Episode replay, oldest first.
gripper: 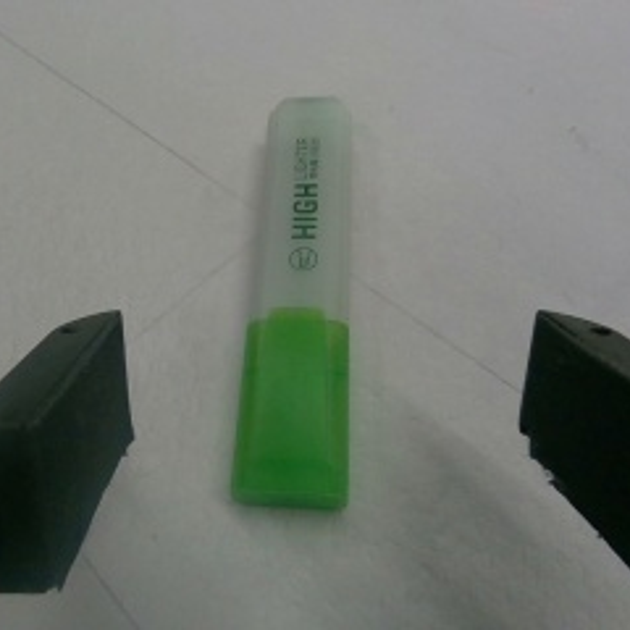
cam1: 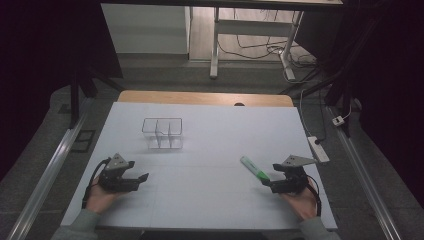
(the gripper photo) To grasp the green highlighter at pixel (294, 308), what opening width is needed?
2.2 centimetres.
